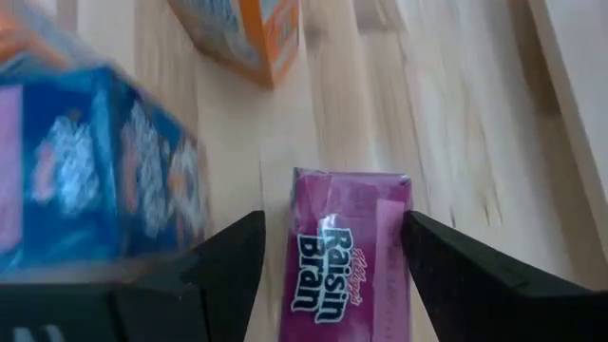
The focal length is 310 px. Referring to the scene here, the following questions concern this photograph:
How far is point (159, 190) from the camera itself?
0.420ft

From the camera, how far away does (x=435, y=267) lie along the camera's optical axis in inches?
3.29

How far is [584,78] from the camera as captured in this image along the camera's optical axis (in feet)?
0.655

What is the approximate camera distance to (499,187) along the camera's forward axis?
22.0 cm

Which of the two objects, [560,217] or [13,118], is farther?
[560,217]

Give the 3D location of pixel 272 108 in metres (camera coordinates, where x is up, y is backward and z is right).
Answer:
(0.047, -0.226, -0.024)

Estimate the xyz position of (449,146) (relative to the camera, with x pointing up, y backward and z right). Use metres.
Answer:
(0.019, -0.225, 0.107)

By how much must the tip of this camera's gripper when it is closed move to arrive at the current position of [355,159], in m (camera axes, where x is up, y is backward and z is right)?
(0.028, -0.112, 0.026)

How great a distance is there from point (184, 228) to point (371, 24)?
8.02 inches

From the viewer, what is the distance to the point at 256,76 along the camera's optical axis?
0.723 ft

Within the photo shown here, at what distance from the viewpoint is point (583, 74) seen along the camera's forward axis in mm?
200

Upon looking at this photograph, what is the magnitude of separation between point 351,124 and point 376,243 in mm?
135

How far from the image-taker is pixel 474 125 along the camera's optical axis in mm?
228

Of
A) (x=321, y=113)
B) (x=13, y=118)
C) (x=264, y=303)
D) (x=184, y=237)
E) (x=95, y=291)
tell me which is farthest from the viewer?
(x=321, y=113)

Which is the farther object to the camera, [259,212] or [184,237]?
[184,237]

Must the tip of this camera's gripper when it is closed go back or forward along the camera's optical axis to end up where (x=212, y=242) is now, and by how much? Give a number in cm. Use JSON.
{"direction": "back", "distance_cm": 3.2}

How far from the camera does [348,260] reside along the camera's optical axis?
102mm

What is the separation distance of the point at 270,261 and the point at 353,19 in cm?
19.4

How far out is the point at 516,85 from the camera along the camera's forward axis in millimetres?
234

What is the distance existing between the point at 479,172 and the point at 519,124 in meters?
0.050

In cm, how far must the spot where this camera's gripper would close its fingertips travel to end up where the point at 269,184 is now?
11.3

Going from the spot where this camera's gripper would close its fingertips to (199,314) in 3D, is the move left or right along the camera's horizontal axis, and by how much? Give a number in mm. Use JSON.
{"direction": "left", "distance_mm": 29}

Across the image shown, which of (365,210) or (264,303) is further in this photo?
(264,303)

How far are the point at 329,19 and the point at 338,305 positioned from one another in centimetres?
21.6

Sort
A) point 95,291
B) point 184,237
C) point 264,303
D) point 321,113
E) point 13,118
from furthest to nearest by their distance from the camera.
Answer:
point 321,113, point 264,303, point 184,237, point 13,118, point 95,291

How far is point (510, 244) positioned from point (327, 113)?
0.159 m

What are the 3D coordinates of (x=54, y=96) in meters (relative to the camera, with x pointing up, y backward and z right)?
(0.025, -0.098, -0.081)
